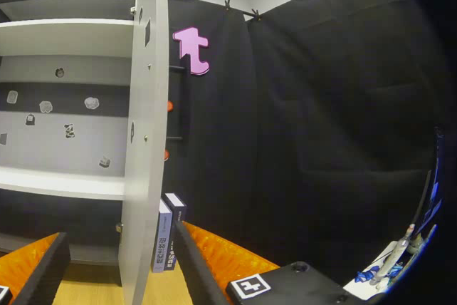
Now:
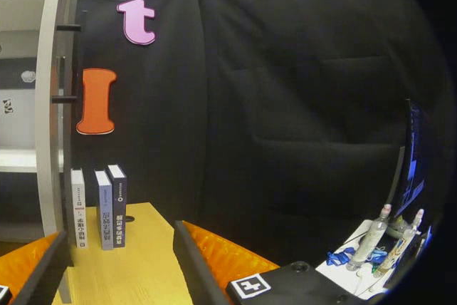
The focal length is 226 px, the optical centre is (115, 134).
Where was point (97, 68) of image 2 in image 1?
hidden
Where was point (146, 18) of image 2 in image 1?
[200, 47]
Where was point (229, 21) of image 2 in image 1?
[277, 51]
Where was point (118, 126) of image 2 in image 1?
[174, 154]
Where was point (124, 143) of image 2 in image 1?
[180, 172]
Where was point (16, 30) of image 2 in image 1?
[77, 55]
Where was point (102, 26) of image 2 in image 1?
hidden
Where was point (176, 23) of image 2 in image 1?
[228, 53]
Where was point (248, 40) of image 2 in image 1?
[295, 70]
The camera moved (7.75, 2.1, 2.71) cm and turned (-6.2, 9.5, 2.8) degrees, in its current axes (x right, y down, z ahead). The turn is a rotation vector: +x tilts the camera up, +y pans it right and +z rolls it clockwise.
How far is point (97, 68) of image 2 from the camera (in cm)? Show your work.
Same point in image 1: hidden, so can't triangulate
Depth by eye ≈ 87.8 cm
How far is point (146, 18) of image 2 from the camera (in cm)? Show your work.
Same point in image 1: (200, 47)
Lens distortion: too large to triangulate
Depth by eye ≈ 91.6 cm
